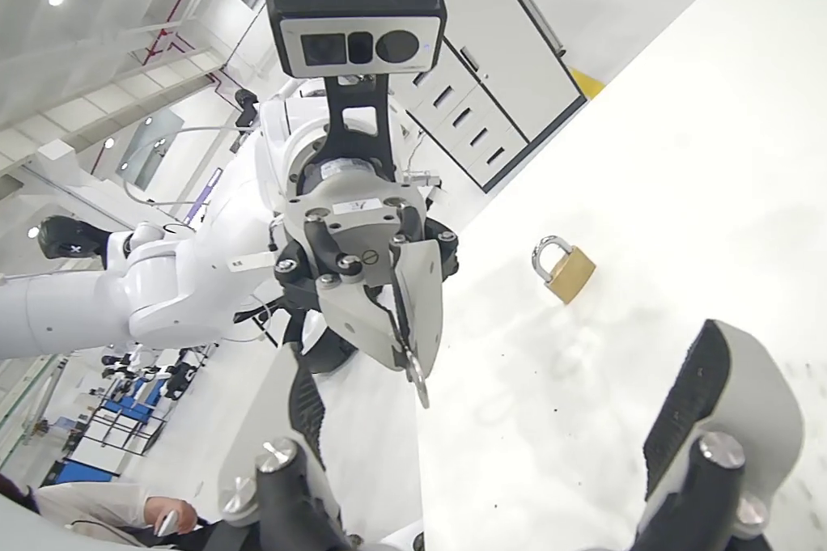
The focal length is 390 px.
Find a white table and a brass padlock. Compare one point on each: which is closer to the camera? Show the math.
White table: pixel (758, 157), depth ≈ 28.2 cm
Brass padlock: pixel (564, 270), depth ≈ 34.4 cm
Compare the depths: 28.2 < 34.4
Answer: white table
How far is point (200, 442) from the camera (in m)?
3.69
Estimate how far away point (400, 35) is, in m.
0.15
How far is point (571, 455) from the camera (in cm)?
27.9
